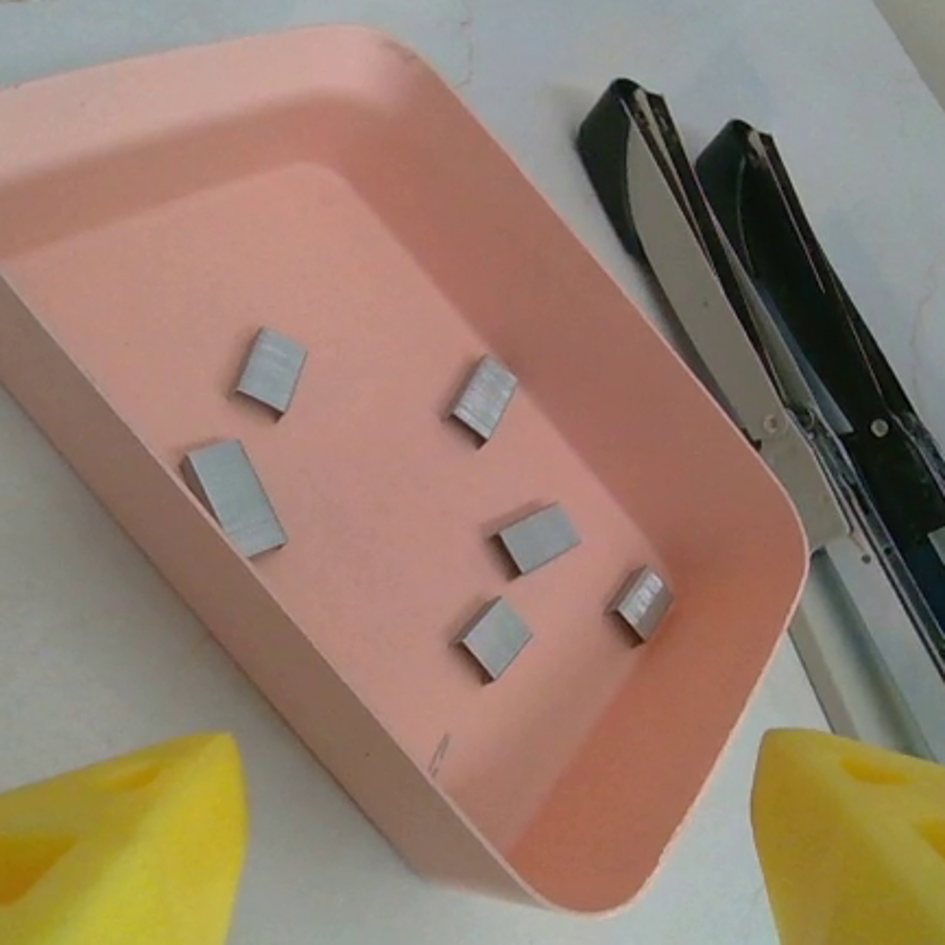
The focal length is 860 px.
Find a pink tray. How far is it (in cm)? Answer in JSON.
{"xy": [158, 206], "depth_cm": 20.5}
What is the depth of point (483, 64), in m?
0.32
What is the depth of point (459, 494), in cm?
21.8
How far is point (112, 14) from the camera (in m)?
0.23
